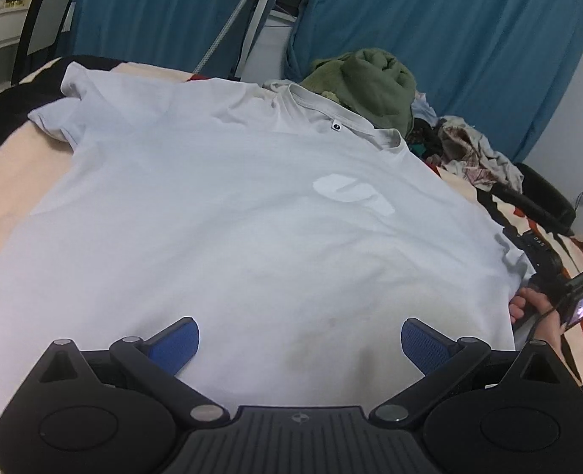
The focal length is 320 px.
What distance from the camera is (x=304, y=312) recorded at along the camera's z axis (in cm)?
19.9

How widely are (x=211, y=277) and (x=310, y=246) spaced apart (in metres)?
0.086

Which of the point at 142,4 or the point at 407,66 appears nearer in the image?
the point at 142,4

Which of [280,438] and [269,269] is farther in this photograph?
[269,269]

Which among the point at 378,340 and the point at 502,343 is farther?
the point at 502,343

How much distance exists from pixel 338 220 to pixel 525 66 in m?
1.954

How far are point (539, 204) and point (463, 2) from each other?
46.54 inches

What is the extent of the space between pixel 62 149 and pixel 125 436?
0.292 meters

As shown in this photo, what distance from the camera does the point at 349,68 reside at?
103.1cm

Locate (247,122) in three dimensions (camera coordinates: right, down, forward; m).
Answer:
(-0.059, -0.151, 0.397)

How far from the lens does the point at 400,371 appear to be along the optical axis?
0.590ft

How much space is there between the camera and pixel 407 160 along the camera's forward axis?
0.495 meters

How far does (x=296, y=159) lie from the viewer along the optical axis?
35.3 cm

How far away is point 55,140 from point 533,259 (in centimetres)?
62.9

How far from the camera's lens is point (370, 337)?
0.644 ft

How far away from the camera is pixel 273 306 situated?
19.6 cm

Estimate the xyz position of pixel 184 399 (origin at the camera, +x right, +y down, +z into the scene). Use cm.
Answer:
(-2.5, 3.8, 6.5)

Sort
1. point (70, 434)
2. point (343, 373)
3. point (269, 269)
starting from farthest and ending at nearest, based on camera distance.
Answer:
point (269, 269) → point (343, 373) → point (70, 434)

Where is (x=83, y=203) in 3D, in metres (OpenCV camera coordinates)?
(-0.156, -0.027, 0.200)

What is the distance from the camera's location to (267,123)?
413 millimetres

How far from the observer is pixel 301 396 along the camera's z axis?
0.503ft

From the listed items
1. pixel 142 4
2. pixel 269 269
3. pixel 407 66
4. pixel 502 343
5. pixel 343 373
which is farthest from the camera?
pixel 407 66

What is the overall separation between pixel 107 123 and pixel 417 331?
1.129ft
